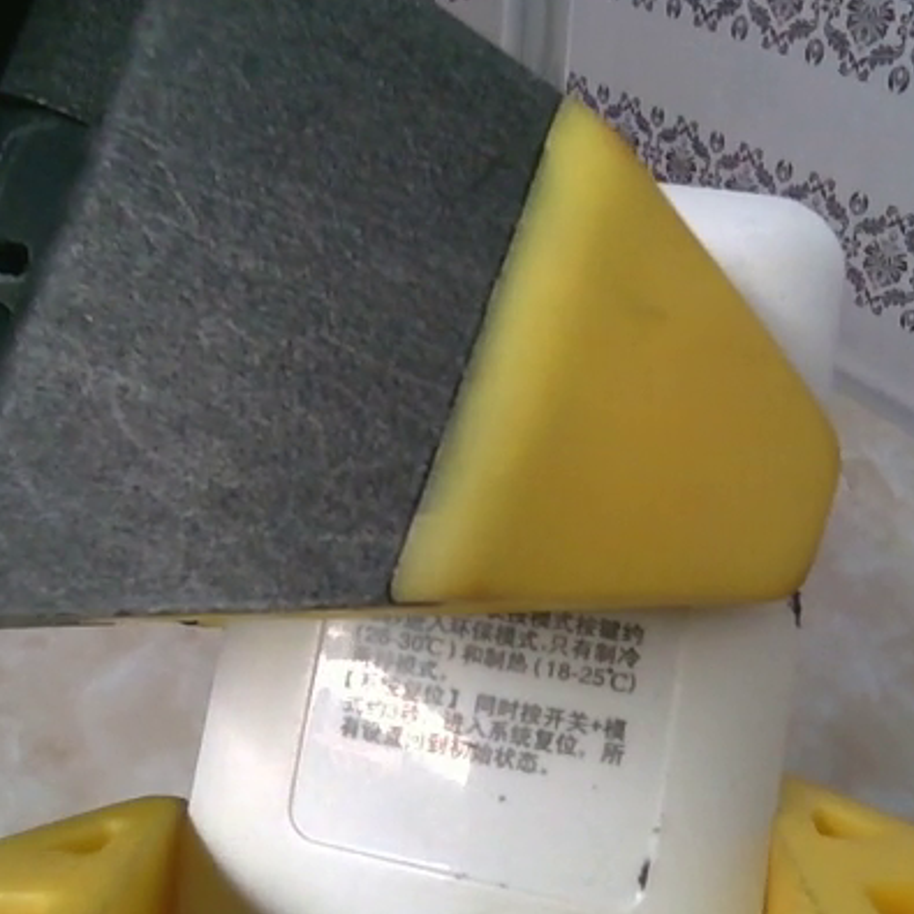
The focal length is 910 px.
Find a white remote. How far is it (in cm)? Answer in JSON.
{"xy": [496, 739], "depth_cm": 7.7}
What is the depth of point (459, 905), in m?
0.074
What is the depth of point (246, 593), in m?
0.056
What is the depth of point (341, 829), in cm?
7.7
